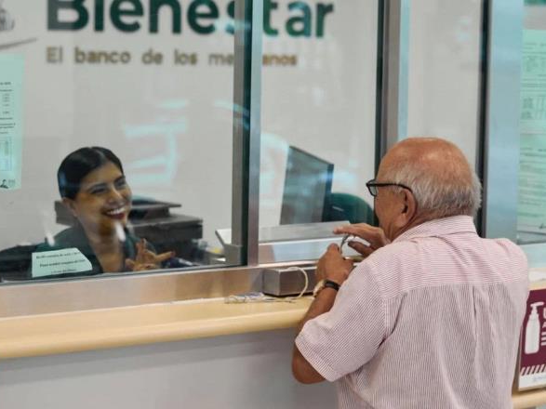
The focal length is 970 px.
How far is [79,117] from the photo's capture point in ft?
15.7

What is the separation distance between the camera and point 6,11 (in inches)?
186

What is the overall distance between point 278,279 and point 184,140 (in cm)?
243

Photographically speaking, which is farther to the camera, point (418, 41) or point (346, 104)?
point (346, 104)

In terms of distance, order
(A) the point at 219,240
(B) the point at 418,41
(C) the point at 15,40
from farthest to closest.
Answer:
1. (C) the point at 15,40
2. (B) the point at 418,41
3. (A) the point at 219,240

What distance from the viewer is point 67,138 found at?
15.2 ft

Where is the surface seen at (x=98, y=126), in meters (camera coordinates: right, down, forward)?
(-0.87, -0.39, 4.81)

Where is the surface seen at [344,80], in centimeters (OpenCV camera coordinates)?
(36, -62, 483)

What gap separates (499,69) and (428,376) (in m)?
1.45

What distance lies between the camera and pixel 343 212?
3265 mm

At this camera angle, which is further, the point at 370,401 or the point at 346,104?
the point at 346,104

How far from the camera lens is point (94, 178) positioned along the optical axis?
11.6 feet

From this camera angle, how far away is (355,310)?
2208mm

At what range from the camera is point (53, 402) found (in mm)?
2272

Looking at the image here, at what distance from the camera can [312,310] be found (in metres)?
2.41

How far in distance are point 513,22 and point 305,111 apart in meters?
1.81

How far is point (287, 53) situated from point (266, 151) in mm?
1020

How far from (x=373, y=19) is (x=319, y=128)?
163 centimetres

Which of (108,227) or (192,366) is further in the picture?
(108,227)

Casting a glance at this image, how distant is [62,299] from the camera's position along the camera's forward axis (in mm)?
2506

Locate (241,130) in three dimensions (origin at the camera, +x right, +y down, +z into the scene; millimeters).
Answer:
(-93, -218, 2845)

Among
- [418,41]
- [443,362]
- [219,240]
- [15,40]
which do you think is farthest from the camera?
[15,40]

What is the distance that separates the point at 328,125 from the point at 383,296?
281 cm
